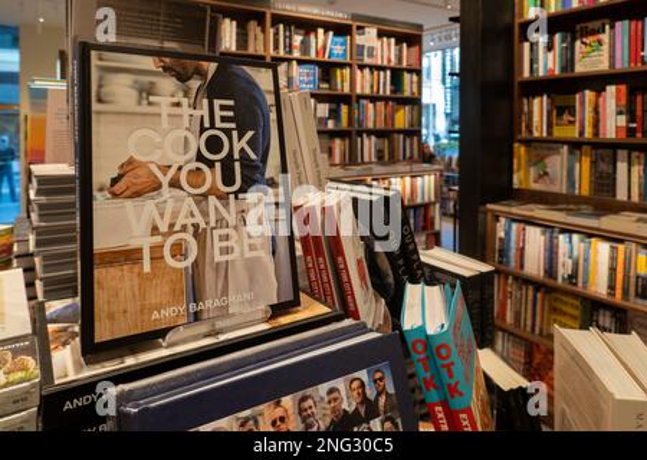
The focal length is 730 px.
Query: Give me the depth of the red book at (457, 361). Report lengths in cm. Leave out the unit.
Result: 98.1
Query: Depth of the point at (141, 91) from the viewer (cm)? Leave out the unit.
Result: 95.6
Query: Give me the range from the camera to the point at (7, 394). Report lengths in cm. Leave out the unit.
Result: 89.8
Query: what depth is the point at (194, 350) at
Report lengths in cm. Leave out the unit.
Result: 94.9
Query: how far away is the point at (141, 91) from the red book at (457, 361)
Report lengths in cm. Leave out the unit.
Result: 55.3
